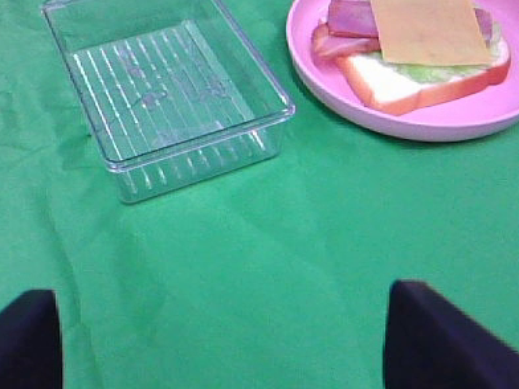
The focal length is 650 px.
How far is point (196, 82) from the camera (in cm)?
52.5
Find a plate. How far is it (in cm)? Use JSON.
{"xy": [475, 115], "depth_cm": 49.5}
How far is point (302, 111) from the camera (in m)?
0.505
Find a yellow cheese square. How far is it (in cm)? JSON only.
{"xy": [428, 25], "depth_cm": 52.0}
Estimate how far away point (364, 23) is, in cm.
52.2
